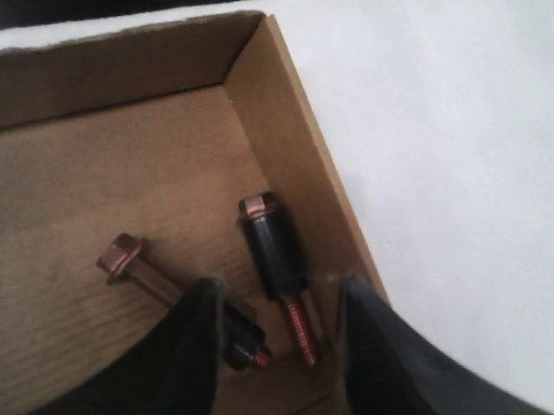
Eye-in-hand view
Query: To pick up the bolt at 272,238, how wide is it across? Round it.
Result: approximately 2 centimetres
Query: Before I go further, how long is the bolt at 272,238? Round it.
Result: approximately 7 centimetres
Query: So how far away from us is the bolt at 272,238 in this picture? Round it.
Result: approximately 18 centimetres
